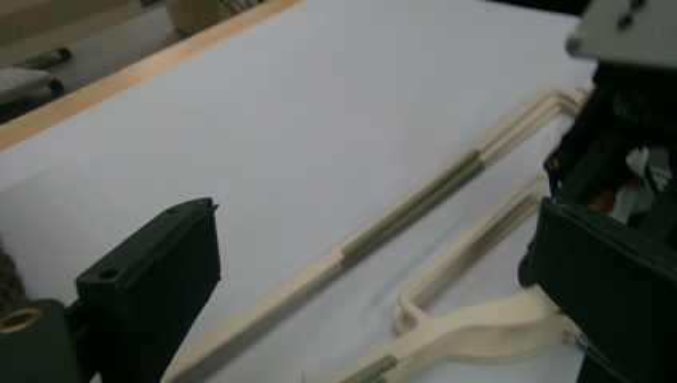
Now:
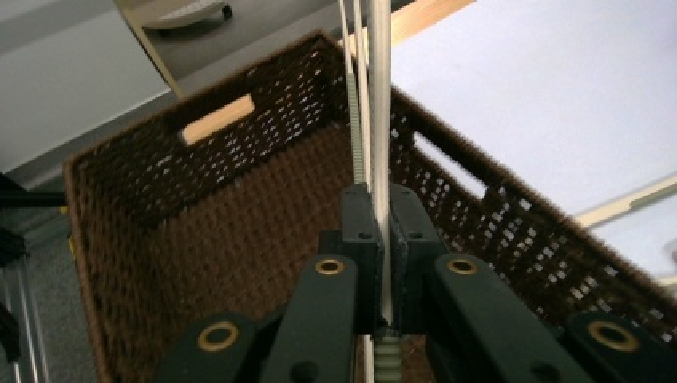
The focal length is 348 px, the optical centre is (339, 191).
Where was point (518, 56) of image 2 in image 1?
[255, 92]
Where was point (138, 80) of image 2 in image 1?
out of view
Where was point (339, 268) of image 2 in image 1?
on the gripper
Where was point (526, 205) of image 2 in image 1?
out of view
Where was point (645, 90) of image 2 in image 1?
[382, 112]
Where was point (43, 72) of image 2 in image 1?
out of view
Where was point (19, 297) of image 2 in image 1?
out of view
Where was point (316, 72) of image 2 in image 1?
out of view
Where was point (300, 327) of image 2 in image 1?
on the gripper
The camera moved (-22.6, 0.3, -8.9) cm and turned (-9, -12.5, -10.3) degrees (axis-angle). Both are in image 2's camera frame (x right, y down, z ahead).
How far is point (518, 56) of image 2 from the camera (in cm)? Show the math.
In image 1: (255, 92)
Lens distortion: small
Corrected for the turn = (255, 92) rotated by (9, 12.5, 10.3) degrees = (354, 25)
Disparity in x = 354 − 518 = -164 px
Pixels from centre = 354 − 339 = 15 px
Depth = (focal length × move right − pixels from centre × move ahead) / disparity = (348 × (-22.6) − 15 × (-8.9)) / (-164) = (-7864.8 − (-133.5)) / (-164) = -7731.3 / (-164) = 47.1 cm
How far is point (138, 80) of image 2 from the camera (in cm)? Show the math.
In image 1: out of view, so can't triangulate
Depth ≈ 128.0 cm
